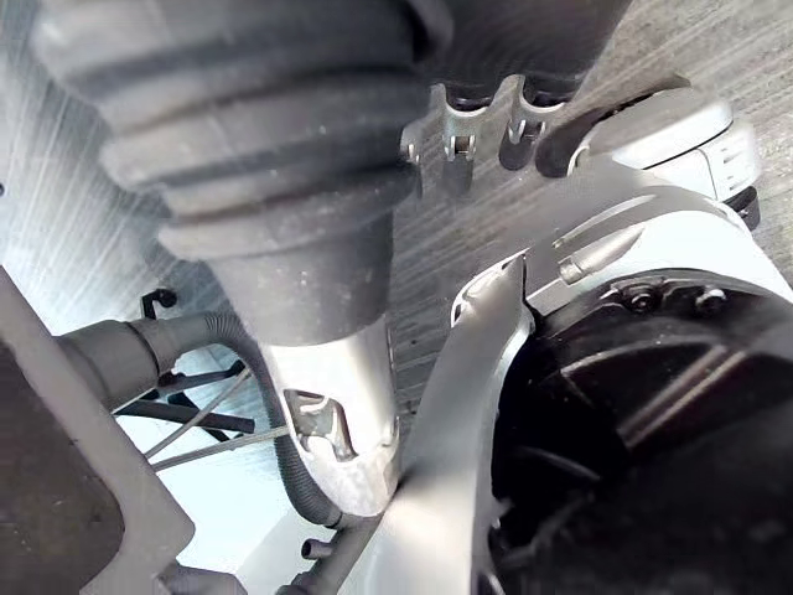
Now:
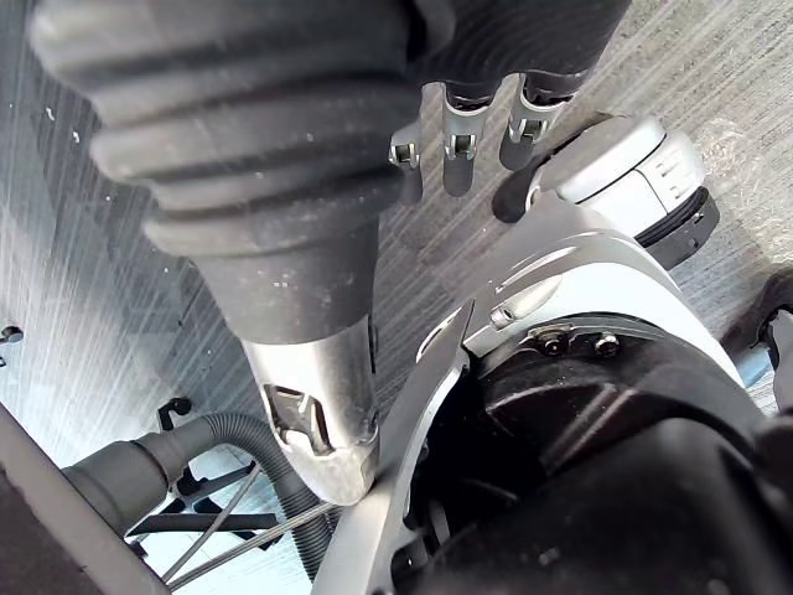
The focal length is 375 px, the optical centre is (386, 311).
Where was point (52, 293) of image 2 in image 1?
[40, 150]
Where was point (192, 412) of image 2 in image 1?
[177, 306]
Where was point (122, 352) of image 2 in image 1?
[109, 230]
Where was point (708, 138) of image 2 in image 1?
[779, 132]
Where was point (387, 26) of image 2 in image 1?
on the gripper
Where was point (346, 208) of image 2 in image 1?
on the gripper
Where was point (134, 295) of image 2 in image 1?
hidden
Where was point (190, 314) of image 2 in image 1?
hidden
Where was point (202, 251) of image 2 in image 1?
on the gripper
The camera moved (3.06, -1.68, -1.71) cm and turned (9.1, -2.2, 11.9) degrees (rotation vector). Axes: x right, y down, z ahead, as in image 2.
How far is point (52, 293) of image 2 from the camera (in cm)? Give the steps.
In image 1: (40, 150)
Lens distortion: small
Without the rotation = (40, 150) rotated by (-9.1, 2.2, -11.9) degrees = (60, 287)
Shift in x = 60 − 52 = 8 px, too small to triangulate
Depth by eye ≈ 116.6 cm
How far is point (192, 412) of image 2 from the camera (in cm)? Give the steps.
In image 1: (177, 306)
Lens distortion: small
Without the rotation = (177, 306) rotated by (-9.1, 2.2, -11.9) degrees = (201, 407)
Shift in x = 201 − 192 = 9 px, too small to triangulate
Depth by eye ≈ 105.4 cm
